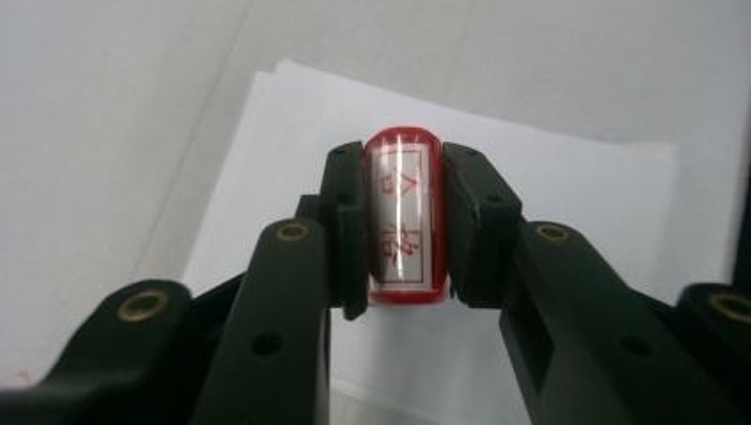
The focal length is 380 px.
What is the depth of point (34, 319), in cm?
14.3
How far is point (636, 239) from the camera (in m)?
0.129
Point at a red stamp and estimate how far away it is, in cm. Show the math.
Pixel: (404, 216)
Edges: (402, 126), (408, 303)
Span in pixels = √((408 − 402)² + (303 − 126)²) = 177 px
Actual span ≈ 4.8 cm
Depth = focal length × actual span ÷ span in pixels = 380 × 4.8 ÷ 177 = 10.3 cm
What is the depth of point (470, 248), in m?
0.086
